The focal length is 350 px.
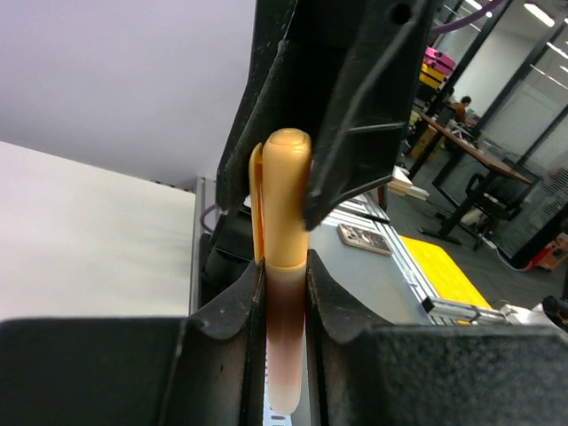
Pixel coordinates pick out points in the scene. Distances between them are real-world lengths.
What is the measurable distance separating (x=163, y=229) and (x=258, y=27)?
525 millimetres

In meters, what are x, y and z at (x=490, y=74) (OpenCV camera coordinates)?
(2.611, -1.810, 4.463)

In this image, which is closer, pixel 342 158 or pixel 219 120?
pixel 342 158

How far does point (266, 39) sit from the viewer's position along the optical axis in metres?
0.124

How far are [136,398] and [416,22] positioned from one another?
0.132 metres

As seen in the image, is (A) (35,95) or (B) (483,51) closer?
(A) (35,95)

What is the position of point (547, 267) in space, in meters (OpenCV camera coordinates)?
(3.092, 0.637, 4.118)

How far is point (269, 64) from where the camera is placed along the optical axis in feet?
0.393

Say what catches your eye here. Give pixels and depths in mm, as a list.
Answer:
- orange-peach pen (285, 338): 124 mm
- orange pen cap (287, 195): 94 mm

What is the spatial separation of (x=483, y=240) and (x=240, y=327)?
180.27 inches

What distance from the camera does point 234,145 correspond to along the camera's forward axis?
106mm

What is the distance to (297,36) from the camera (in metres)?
0.134

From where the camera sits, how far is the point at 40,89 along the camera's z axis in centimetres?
61.5

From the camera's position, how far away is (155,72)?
2.090 feet

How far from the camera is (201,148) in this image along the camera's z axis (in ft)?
2.441

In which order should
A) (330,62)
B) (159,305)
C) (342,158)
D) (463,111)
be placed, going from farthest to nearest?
(463,111) → (159,305) → (330,62) → (342,158)

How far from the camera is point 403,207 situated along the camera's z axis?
3.748 m

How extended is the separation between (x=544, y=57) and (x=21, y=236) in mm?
5346
